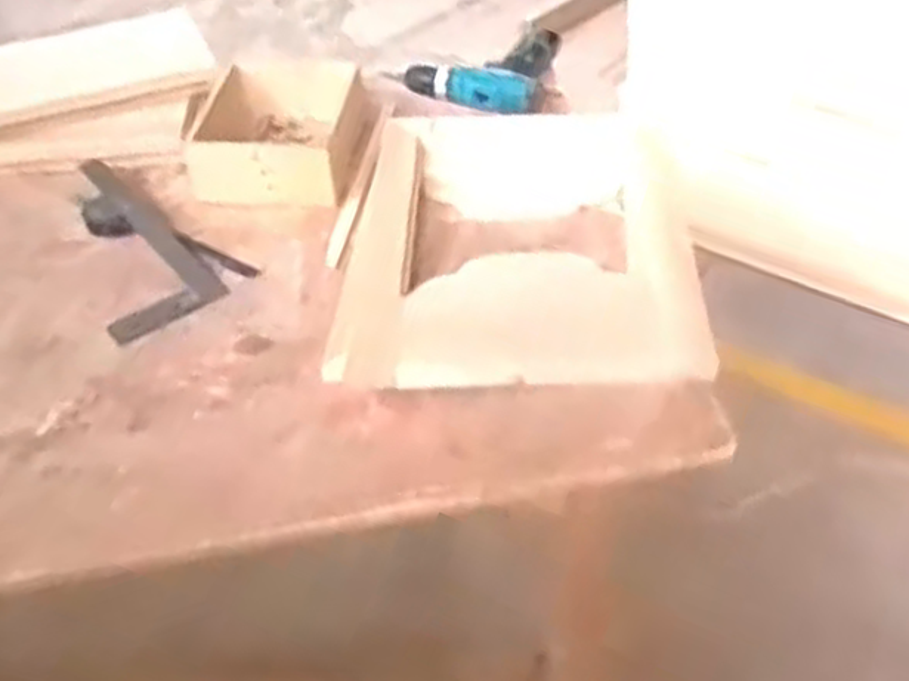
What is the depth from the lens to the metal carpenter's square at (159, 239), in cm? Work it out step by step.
Opposite edges: (91, 159), (173, 322)
Real span parallel to the image plane ≈ 20.9 cm
Span in the image = √((173 - 91)² + (322 - 159)²) = 182 px
Focal length ≈ 1060 px
Depth = focal length × real span / span in the image = 1060 × 20.9 / 182 = 121.7 cm
